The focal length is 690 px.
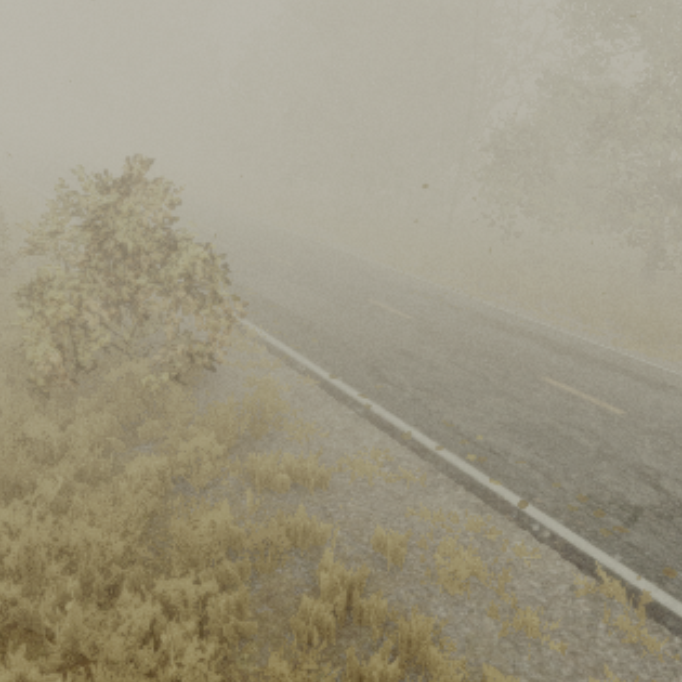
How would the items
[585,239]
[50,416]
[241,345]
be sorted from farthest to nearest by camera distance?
[585,239]
[241,345]
[50,416]

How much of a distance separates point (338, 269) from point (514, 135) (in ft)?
25.6

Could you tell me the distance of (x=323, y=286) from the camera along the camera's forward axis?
16.9 metres

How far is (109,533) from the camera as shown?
641cm

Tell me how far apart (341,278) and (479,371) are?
21.7 ft

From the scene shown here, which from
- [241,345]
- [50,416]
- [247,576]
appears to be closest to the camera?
[247,576]

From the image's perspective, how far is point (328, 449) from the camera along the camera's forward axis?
30.4 ft

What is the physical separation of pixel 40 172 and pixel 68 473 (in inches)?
1209

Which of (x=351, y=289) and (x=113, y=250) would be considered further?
(x=351, y=289)

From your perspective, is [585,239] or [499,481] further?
[585,239]

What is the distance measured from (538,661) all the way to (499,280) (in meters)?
15.2

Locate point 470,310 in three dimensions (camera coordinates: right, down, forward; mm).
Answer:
(2989, -783, 16851)

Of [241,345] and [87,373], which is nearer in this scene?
[87,373]

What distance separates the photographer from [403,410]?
1046 cm

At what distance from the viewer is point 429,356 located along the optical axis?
12842 millimetres

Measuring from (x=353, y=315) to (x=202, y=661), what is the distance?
9.82 metres

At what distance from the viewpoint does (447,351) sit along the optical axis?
1323cm

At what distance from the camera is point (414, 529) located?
778 cm

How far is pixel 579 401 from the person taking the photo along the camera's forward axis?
11.6m

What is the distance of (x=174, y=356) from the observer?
10743 mm

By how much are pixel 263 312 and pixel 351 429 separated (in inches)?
200

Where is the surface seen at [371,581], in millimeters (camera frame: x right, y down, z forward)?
(245, 2226, 6798)

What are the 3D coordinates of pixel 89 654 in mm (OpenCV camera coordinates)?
(-1877, 2306, 5156)
